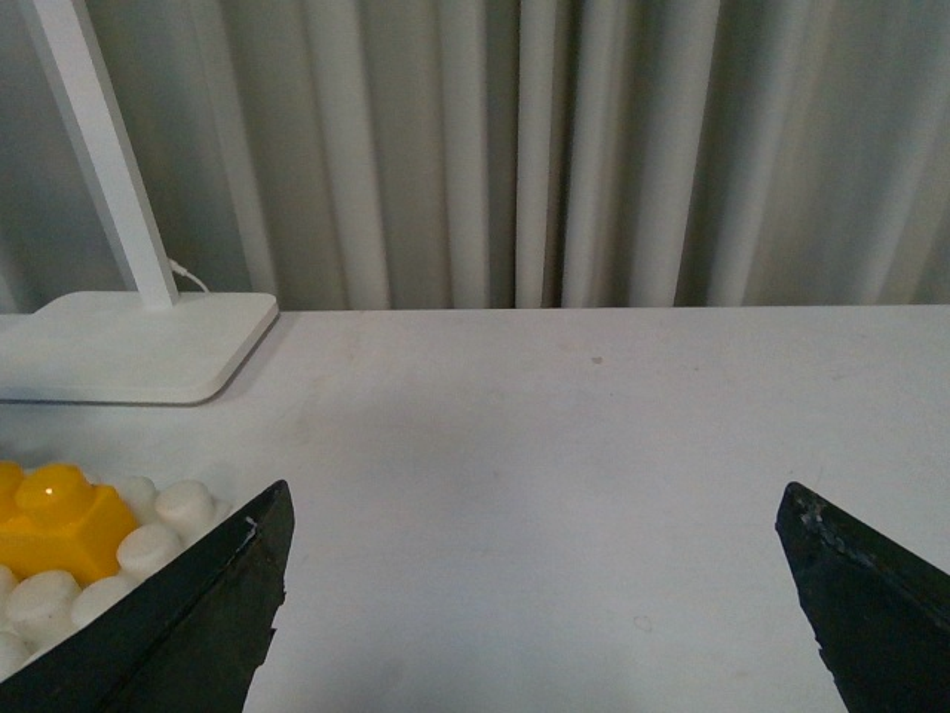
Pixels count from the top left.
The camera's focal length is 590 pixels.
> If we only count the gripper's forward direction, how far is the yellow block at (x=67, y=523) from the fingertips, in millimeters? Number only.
109
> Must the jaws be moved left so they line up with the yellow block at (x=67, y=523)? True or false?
True
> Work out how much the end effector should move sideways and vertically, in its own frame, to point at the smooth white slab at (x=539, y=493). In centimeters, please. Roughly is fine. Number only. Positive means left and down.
[-3, 16]
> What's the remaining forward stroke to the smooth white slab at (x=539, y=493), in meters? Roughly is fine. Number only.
0.18
